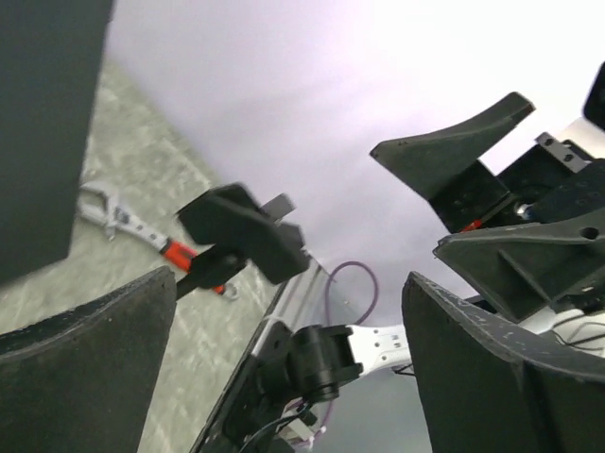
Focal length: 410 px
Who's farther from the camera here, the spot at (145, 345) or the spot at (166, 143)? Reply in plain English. It's the spot at (166, 143).
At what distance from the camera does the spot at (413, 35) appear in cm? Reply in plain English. I'd say 57.1 centimetres.
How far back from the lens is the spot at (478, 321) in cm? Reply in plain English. Depth: 9.6 centimetres.
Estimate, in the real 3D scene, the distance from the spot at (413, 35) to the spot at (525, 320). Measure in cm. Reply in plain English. Looks like 47.0 centimetres.
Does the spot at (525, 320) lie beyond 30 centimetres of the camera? No
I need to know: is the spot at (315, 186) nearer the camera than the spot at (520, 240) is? No
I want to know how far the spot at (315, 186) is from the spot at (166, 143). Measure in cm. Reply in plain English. ~26.0 centimetres
